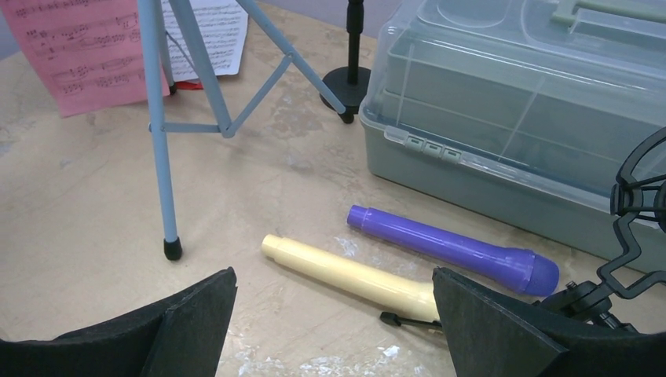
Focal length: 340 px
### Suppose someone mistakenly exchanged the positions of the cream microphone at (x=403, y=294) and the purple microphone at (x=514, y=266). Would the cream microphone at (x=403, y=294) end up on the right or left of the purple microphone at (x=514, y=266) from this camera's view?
Right.

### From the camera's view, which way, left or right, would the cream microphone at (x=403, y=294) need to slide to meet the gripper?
Left.

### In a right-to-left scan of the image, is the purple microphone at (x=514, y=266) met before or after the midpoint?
Before.

